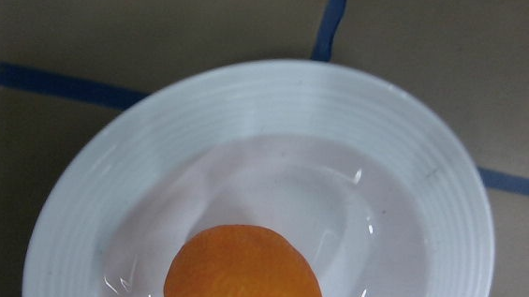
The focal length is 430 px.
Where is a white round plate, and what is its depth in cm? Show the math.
Position in the image: (317, 152)
Endpoints: (37, 220), (491, 220)
Apparent size = 491 - 37 = 454 px
Real size ≈ 20.5 cm
Distance = focal length * real size / apparent size = 430 * 20.5 / 454 = 19.4 cm
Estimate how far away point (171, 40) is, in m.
0.194
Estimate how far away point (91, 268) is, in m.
0.192
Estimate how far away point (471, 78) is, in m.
0.219
